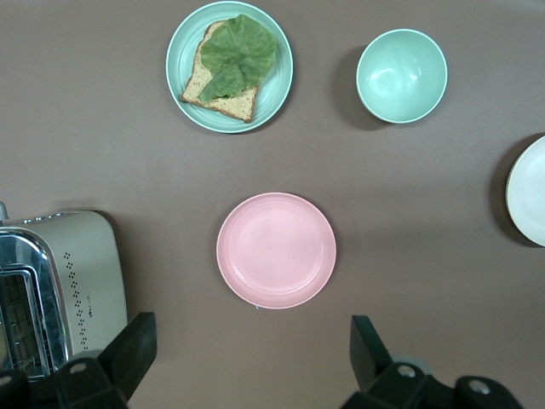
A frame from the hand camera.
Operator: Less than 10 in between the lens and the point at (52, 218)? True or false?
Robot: false
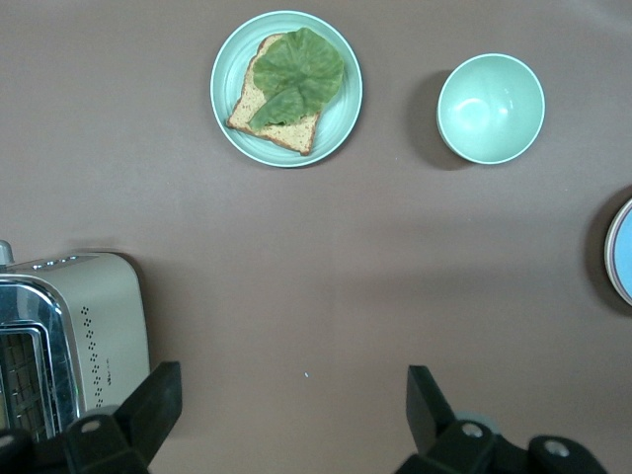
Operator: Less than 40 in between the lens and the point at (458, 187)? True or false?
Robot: true
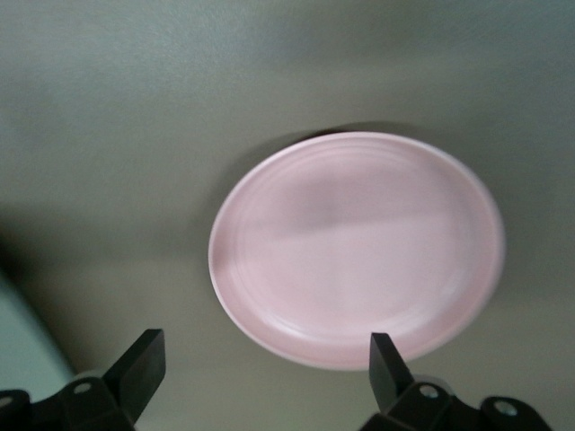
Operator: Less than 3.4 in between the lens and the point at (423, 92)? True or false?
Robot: false
